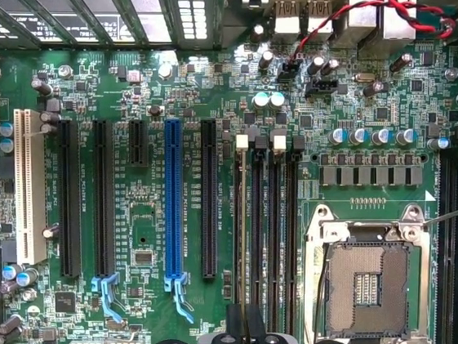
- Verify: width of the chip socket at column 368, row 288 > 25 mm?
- yep
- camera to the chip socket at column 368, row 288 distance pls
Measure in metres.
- 0.195 m
